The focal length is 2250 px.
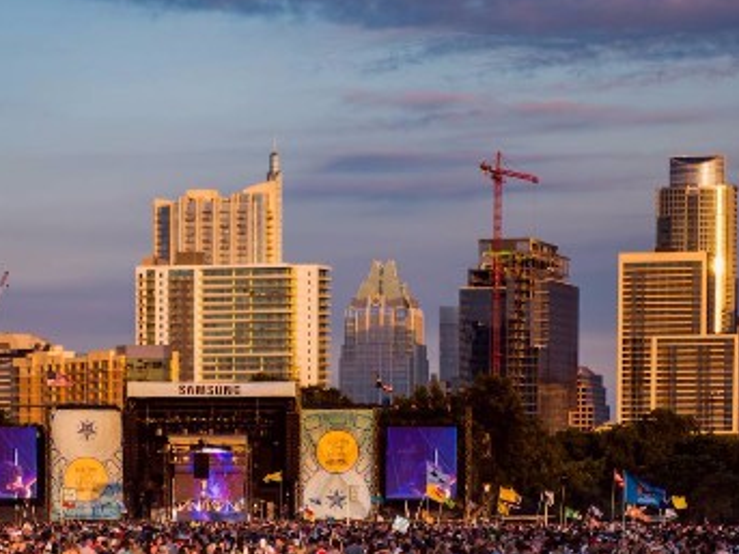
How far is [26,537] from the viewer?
2069 inches

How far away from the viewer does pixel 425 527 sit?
7419 centimetres

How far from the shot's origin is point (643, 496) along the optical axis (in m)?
70.1

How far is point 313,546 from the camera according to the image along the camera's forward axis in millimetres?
51180

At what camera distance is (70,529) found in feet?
218

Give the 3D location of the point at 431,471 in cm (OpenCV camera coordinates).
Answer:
(216, 670, 7739)

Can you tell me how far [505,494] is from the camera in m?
77.3

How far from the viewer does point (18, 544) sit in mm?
44188

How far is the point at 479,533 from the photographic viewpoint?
63.2 metres

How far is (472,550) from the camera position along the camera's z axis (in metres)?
45.3

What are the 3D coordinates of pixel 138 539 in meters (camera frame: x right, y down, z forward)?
(-5.57, 6.36, 54.02)
